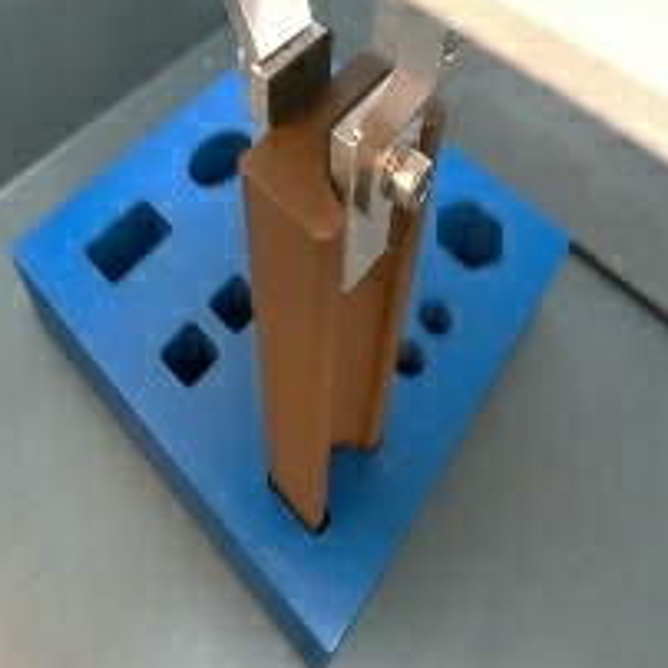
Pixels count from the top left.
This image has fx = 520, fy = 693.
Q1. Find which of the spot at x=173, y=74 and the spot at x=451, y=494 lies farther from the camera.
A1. the spot at x=173, y=74

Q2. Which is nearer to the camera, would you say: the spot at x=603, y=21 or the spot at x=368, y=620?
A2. the spot at x=603, y=21

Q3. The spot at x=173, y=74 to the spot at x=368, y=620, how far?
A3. 35.4 centimetres

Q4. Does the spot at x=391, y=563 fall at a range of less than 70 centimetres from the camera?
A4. yep

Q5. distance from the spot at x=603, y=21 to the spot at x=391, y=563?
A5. 23.6 centimetres

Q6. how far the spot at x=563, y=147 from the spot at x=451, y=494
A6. 20.5 centimetres

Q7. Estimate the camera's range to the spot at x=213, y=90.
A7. 34.4 centimetres

